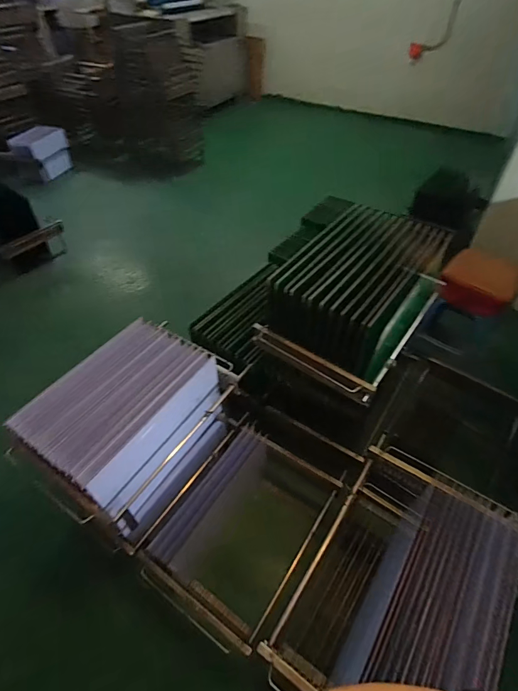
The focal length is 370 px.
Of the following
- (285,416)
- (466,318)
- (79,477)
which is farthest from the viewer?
(466,318)

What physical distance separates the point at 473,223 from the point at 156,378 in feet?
7.680

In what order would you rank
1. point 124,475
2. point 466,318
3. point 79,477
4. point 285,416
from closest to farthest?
point 79,477, point 124,475, point 285,416, point 466,318

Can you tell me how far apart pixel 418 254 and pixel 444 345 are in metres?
1.003

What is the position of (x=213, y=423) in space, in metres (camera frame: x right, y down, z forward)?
(-0.158, 0.272, 1.301)

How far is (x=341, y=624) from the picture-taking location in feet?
3.241

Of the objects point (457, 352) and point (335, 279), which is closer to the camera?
point (335, 279)

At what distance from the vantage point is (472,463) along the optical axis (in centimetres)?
158.5

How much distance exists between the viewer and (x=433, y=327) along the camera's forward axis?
1.971 meters

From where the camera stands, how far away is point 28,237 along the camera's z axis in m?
2.311

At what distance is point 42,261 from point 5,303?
0.335m

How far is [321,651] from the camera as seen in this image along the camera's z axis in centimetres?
94.8

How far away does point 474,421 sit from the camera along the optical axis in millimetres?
1552

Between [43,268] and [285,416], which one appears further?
[43,268]

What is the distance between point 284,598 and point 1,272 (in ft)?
7.717

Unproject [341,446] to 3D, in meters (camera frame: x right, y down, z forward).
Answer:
(0.288, 0.353, 1.295)

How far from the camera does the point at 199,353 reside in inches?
45.81

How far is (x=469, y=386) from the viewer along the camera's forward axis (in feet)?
5.056

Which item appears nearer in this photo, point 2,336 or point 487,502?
point 487,502

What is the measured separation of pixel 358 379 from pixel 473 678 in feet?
2.049

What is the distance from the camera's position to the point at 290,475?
53.99 inches

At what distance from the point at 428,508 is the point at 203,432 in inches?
28.06

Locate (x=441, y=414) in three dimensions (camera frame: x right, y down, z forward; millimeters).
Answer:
(810, 310, 1640)
